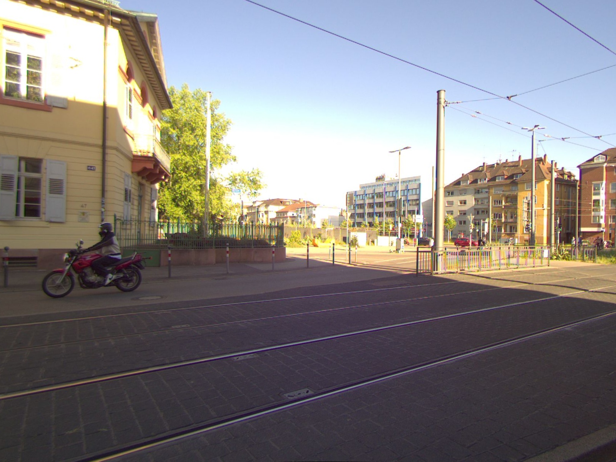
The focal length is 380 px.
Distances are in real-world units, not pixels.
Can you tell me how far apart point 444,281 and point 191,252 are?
33.0 ft

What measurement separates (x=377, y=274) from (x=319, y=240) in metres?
33.8

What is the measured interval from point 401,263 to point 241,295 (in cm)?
1054

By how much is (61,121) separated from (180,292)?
8.75m

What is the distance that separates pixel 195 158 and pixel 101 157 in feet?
129

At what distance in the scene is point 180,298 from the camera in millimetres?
7867

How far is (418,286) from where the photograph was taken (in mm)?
9848

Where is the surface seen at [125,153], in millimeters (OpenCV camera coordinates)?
(-7436, -3061, 15968)

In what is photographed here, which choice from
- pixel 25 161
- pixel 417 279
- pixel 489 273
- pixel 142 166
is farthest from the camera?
pixel 142 166

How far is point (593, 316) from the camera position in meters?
6.30

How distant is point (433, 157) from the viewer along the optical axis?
13.6m

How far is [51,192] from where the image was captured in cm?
1343

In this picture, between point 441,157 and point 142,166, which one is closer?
point 441,157

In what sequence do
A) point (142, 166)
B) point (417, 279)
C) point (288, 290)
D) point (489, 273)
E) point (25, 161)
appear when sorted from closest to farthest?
1. point (288, 290)
2. point (417, 279)
3. point (489, 273)
4. point (25, 161)
5. point (142, 166)

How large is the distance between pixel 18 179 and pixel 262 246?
9.23m

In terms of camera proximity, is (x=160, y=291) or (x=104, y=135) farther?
(x=104, y=135)

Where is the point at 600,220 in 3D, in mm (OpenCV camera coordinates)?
(61232, -2079, 76021)

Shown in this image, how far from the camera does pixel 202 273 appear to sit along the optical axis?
12.8 metres

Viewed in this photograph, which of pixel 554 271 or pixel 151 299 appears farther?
pixel 554 271

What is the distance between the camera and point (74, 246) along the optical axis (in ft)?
45.3

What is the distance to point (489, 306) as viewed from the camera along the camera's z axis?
7.15 meters

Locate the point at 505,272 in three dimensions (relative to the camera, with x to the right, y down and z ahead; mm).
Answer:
(7171, 1453, 13375)

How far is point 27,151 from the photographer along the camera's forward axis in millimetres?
13141
